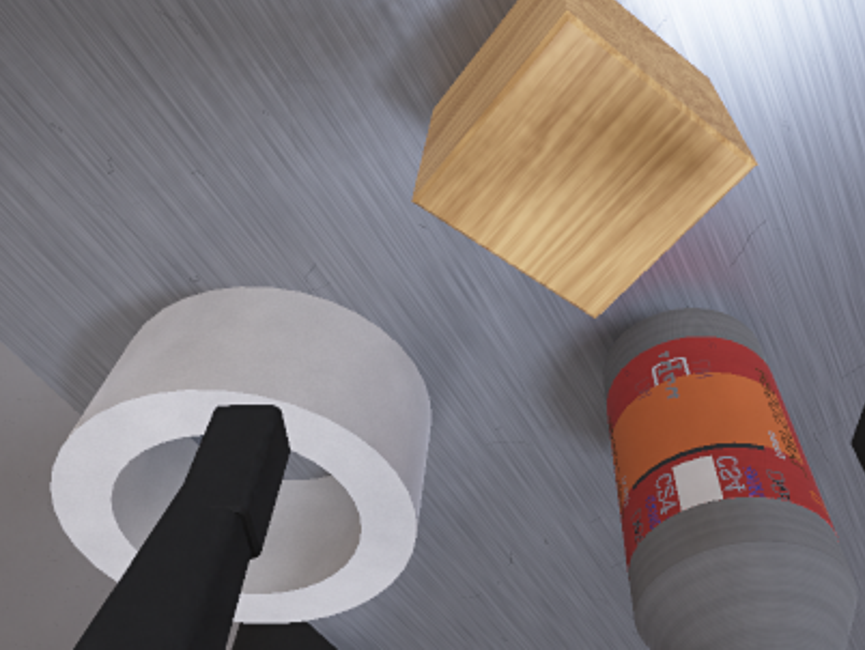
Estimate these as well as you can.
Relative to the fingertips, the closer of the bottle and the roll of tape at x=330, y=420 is the bottle.
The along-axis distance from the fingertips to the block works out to 7.3cm.
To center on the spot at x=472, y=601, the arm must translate left.
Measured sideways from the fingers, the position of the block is 0.6cm right.
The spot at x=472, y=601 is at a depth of 34.7cm.
